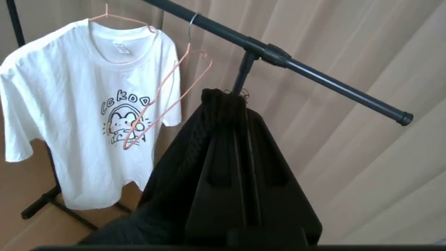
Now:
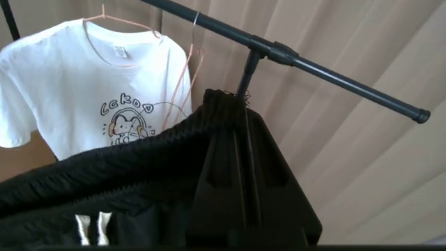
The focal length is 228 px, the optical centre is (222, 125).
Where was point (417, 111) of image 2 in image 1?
[401, 113]
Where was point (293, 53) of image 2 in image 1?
[286, 55]
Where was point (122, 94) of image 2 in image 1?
[119, 91]
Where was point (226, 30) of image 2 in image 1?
[223, 31]
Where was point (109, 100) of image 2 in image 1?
[107, 98]
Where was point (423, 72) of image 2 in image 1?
[411, 82]
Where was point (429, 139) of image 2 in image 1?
[417, 148]
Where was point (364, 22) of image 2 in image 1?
[356, 33]
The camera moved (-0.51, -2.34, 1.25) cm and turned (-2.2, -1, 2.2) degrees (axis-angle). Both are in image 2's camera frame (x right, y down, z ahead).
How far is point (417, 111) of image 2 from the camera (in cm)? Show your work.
Same point in image 1: (401, 113)
Lens distortion: small
Corrected for the turn = (401, 113) rotated by (2.2, 1, -2.2) degrees = (407, 97)
Parallax in y = 97 - 111 = -14 px
Pixels from centre = 97 - 125 = -28 px
Depth = (focal length * move down - pixels from centre * move ahead) / parallax = (228 * (-2.34) - (-28) * 1.25) / (-14) = (-533.52 - (-35)) / (-14) = -498.52 / (-14) = 35.6 cm
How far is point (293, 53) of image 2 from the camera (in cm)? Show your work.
Same point in image 1: (286, 55)
Lens distortion: small
Corrected for the turn = (286, 55) rotated by (2.2, 1, -2.2) degrees = (288, 42)
Parallax in y = 42 - 53 = -11 px
Pixels from centre = 42 - 125 = -83 px
Depth = (focal length * move down - pixels from centre * move ahead) / parallax = (228 * (-2.34) - (-83) * 1.25) / (-11) = (-533.52 - (-103.75)) / (-11) = -429.77 / (-11) = 39.1 cm
